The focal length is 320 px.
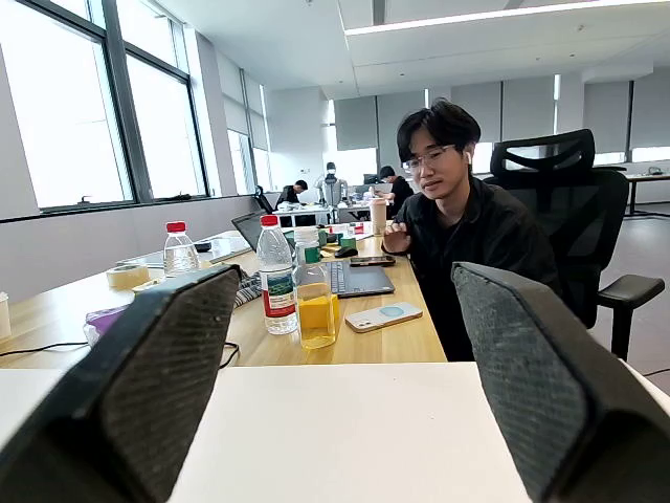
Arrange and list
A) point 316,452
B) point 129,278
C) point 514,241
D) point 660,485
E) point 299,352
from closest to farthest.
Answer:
point 660,485
point 316,452
point 299,352
point 514,241
point 129,278

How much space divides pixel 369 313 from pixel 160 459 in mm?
629

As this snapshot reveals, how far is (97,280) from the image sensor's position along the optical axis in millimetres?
1162

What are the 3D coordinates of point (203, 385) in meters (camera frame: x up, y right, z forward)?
(-0.031, -0.034, 0.078)

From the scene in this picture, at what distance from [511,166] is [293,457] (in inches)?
44.49

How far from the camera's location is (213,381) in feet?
0.28

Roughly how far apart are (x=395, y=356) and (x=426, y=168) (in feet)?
1.82

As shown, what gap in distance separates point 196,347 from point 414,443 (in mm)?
314

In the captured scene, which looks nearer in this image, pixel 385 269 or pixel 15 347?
pixel 15 347

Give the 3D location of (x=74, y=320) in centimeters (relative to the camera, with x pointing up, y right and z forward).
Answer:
(-14.5, -64.6, 76.7)

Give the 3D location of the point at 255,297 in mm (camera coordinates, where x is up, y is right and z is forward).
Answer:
(-98, -231, 845)

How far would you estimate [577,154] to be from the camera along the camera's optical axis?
3.296ft

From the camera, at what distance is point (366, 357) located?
1.708 feet

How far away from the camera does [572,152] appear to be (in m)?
1.01

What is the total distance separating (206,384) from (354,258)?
1.09 m

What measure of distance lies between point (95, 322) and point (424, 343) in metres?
0.60

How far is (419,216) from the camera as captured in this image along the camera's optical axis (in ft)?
3.33

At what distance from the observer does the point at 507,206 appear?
87.0cm

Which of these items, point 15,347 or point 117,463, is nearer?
point 117,463

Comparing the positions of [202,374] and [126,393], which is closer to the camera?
[126,393]

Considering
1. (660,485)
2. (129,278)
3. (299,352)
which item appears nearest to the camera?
(660,485)

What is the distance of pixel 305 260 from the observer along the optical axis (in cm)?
54.0

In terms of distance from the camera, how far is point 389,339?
57.9 centimetres
